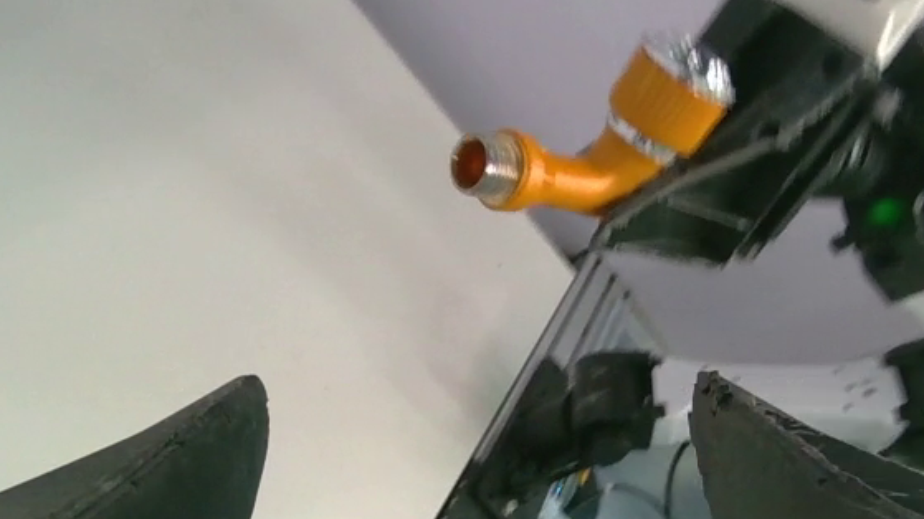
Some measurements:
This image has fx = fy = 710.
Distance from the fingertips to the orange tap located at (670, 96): 13.9 cm.
